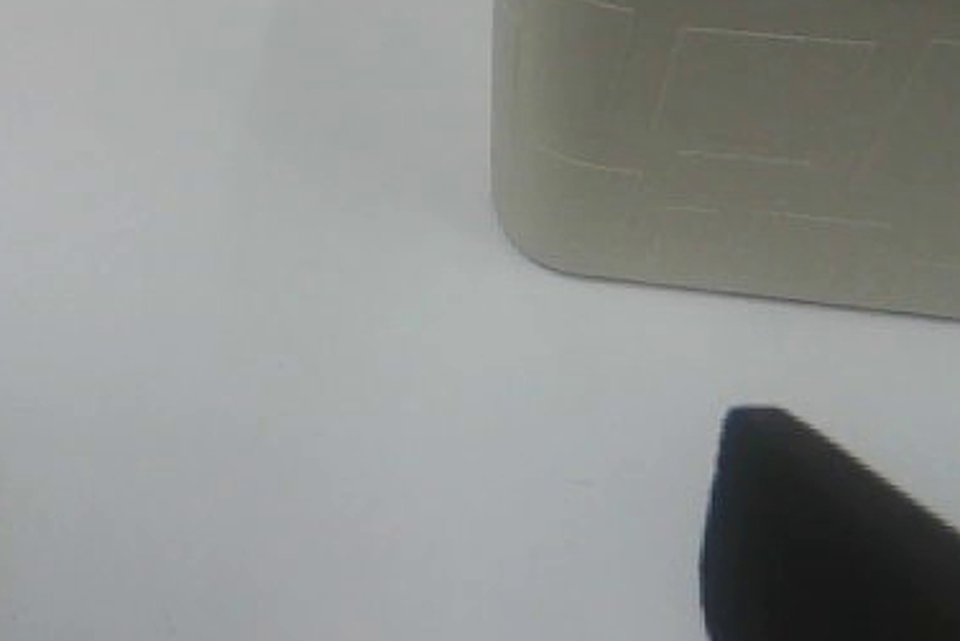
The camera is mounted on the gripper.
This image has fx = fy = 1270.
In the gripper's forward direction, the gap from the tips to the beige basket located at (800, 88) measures 8.5 inches.
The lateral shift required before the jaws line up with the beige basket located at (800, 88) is 4.9 inches to the right.
